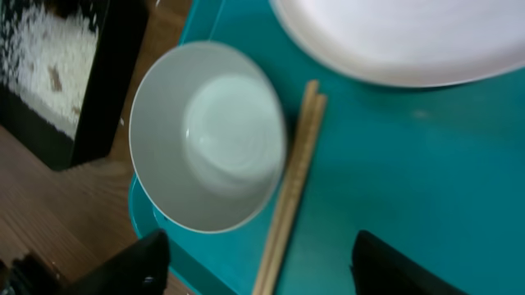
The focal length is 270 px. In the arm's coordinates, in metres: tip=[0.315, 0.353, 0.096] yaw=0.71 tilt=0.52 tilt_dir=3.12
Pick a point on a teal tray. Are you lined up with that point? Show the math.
Teal tray: at (416, 177)
Going straight down, the gripper lands at: (316, 184)
Error right in the picture ~ 0.060 m
Error up in the picture ~ 0.010 m
Picture right, in the arm's axes = (cos(yaw), sin(yaw)) = (cos(0.71), sin(0.71)) = (0.758, 0.652)
Picture up, in the arm's axes = (-sin(yaw), cos(yaw)) = (-0.652, 0.758)
Move = error right * picture right + error up * picture up = 0.060 * (0.758, 0.652) + 0.010 * (-0.652, 0.758) = (0.039, 0.047) m
Goal = tip + move = (0.315, 0.353) + (0.039, 0.047) = (0.354, 0.400) m
Distance to move = sqrt(0.039**2 + 0.047**2) = 0.061 m
Lined up (within 0.02 m)? 0.061 >= 0.02, so no
